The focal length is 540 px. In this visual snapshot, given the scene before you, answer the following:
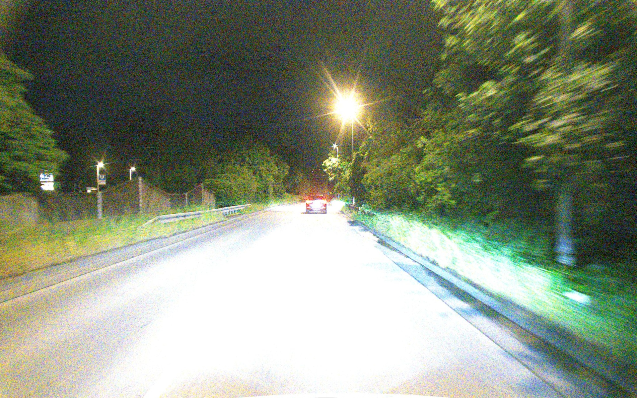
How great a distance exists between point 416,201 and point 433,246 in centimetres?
579

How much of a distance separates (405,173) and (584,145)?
1126cm

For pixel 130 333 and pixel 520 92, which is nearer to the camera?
pixel 130 333

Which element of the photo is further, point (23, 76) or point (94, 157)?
point (94, 157)

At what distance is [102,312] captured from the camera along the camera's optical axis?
7202 millimetres

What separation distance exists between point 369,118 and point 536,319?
32168mm

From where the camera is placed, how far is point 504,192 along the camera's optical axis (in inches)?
323

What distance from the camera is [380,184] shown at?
61.4 ft

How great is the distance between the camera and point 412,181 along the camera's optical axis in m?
16.5

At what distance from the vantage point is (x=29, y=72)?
42.8 ft

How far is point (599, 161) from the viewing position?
5.18 metres

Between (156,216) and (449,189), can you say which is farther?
(156,216)

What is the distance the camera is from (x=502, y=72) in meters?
7.58

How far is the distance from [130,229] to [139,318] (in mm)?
10296

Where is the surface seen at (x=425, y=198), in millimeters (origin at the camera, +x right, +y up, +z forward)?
(2915, -73, 15346)

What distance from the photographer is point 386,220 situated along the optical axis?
19.8m

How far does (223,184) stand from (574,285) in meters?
34.3

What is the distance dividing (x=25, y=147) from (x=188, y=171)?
99.8 ft

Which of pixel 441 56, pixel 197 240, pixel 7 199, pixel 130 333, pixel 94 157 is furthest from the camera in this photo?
pixel 94 157

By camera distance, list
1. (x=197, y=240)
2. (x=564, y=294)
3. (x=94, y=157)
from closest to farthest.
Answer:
(x=564, y=294)
(x=197, y=240)
(x=94, y=157)

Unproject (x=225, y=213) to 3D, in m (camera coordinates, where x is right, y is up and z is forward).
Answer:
(-6.10, -1.04, 33.28)

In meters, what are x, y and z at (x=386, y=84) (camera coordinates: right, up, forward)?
(4.50, 7.64, 38.37)

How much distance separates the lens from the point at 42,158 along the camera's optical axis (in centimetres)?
1272
